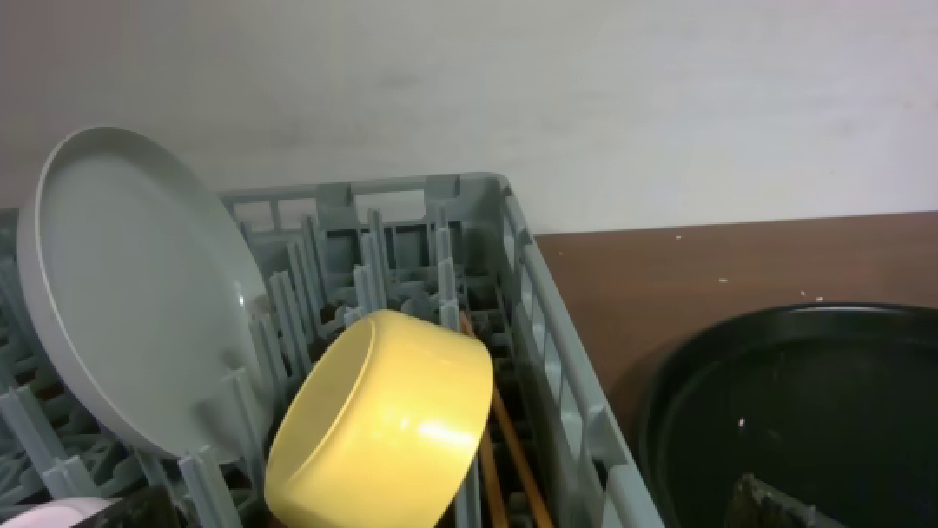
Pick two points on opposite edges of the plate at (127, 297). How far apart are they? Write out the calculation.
Physical span ≈ 17.1 cm
Opposite edges: (66, 138), (227, 459)
Span in the image = √((227 − 66)² + (459 − 138)²) = 359 px
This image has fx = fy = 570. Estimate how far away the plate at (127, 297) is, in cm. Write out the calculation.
Distance from the camera = focal length × physical span / span in the image = 570 × 17.1 / 359 = 27.2 cm
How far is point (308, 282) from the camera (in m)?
0.44
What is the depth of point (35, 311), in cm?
21.5
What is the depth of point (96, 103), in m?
0.54
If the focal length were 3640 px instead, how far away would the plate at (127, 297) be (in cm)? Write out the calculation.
Distance from the camera = focal length × physical span / span in the image = 3640 × 17.1 / 359 = 173.4 cm
